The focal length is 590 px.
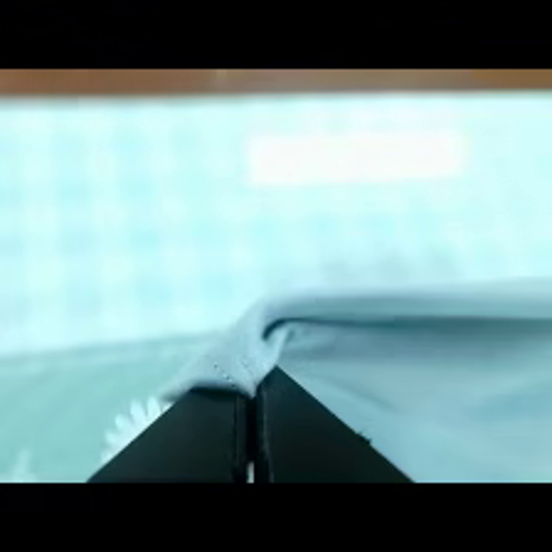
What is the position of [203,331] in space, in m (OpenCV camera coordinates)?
(-0.061, 0.052, 0.666)

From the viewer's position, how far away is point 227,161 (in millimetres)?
787

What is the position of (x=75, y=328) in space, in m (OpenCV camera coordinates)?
(-0.196, 0.047, 0.638)

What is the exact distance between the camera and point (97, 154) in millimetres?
749

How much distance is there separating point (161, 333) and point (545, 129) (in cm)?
71.1

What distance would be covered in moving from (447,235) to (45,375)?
1.770 ft

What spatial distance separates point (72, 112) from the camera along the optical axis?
76.9 centimetres

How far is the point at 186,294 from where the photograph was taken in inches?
26.87

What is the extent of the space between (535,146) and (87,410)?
0.772 meters

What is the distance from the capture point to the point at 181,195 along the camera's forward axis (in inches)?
29.35

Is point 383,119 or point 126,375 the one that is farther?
point 383,119

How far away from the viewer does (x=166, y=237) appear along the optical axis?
71.2 cm

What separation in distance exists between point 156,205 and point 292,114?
0.849 feet

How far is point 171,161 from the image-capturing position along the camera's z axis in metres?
0.768

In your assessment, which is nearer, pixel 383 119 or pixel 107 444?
pixel 107 444

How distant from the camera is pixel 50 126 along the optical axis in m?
0.751

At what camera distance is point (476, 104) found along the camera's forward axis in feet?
3.092

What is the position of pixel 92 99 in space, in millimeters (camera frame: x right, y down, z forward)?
(-218, -246, 784)

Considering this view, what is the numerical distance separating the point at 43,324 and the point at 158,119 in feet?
1.070

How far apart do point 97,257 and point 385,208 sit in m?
0.386
